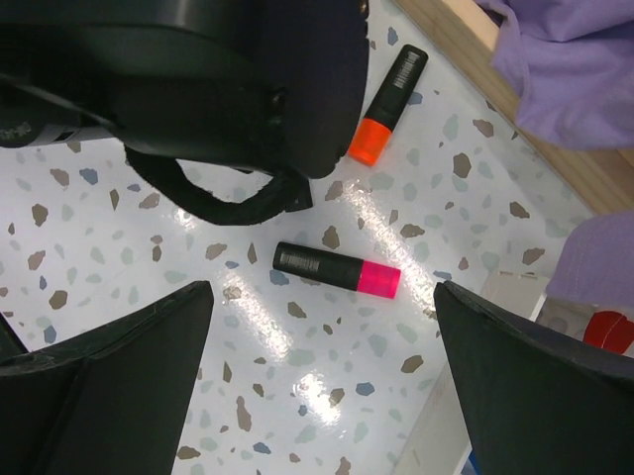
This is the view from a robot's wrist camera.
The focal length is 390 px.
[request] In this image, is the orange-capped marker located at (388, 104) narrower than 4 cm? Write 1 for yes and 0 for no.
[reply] 1
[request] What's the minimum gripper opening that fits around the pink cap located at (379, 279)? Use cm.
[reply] 3.1 cm
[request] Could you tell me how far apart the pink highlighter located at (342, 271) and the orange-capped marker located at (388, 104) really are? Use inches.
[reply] 5.6 in
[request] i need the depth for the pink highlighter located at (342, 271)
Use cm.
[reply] 32.0 cm
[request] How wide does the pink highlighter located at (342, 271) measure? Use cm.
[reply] 2.5 cm
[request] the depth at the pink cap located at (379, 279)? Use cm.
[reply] 31.9 cm
